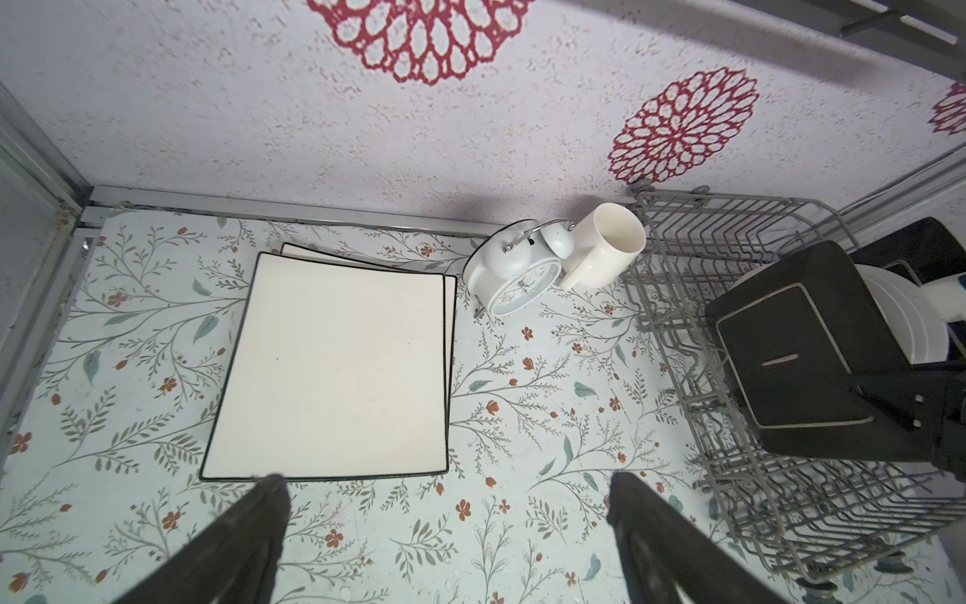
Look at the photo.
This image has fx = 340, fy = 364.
Q1. To set a sponge in the opposite half of the image from the part of the rack at pixel (x=823, y=517), should the robot put it in the right or left half?
A1. left

Q2. Sorting detections by x descending, would the rack at pixel (x=823, y=517) come after or before an object sitting exactly at the image centre?
A2. before

